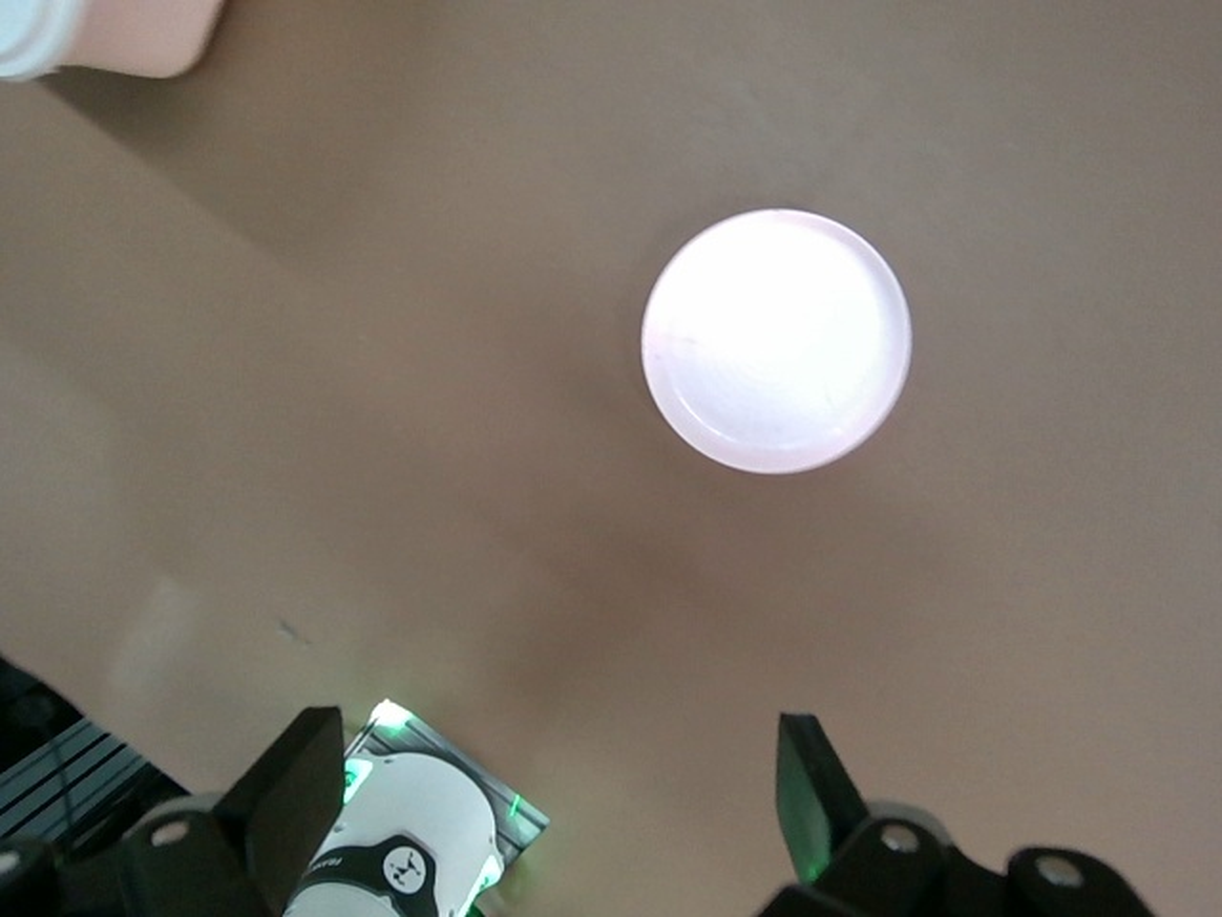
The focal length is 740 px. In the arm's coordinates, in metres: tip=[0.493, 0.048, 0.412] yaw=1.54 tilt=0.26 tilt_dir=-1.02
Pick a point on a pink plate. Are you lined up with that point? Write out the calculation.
Pink plate: at (776, 342)
Spot straight below the gripper: (713, 403)
Gap right in the picture: about 0.044 m
Gap up in the picture: about 0.045 m
Picture right, in the arm's axes = (cos(yaw), sin(yaw)) = (cos(1.54), sin(1.54)) = (0.031, 1.000)
Picture up, in the arm's axes = (-sin(yaw), cos(yaw)) = (-1.000, 0.031)
Move = gap right * picture right + gap up * picture up = 0.044 * (0.031, 1.000) + 0.045 * (-1.000, 0.031) = (-0.044, 0.045) m
New position = tip + move = (0.493, 0.048) + (-0.044, 0.045) = (0.449, 0.093) m
Distance to move = sqrt((-0.044)^2 + 0.045^2) = 0.063 m
Lined up (within 0.02 m)? 0.063 >= 0.02, so no
